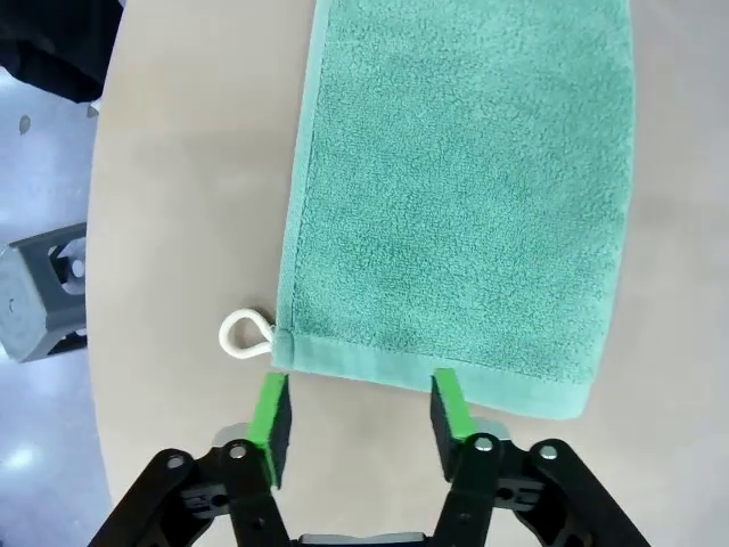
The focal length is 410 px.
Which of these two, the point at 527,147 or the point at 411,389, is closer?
the point at 527,147

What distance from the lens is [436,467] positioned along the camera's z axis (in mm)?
216

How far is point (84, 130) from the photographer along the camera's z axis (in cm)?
105.7

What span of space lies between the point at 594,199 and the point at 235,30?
8.33 inches

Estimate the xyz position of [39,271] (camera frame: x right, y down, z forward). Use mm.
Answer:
(-757, -21, 760)

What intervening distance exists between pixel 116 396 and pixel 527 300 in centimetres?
25.6

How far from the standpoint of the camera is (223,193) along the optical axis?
20.6cm

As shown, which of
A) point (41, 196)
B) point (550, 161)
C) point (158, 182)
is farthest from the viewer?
point (41, 196)

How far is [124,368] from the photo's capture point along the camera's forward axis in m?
0.23

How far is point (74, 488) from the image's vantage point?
1.30m

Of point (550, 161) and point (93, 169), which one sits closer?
point (550, 161)

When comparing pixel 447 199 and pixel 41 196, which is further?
pixel 41 196

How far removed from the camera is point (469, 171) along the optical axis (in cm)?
19.1

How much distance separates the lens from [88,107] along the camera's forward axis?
104.5cm

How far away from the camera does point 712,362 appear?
0.19 metres

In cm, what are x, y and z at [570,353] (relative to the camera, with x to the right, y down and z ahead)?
(10.7, 3.8, 19.4)

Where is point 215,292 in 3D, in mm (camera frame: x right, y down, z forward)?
(-80, 6, 215)

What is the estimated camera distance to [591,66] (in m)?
0.17

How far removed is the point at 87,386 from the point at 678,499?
1564mm

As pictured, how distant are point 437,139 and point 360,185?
4.4 centimetres

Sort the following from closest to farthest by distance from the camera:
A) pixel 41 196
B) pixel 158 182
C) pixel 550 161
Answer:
pixel 550 161
pixel 158 182
pixel 41 196

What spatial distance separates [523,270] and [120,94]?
253 millimetres

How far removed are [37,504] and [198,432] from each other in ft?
7.01
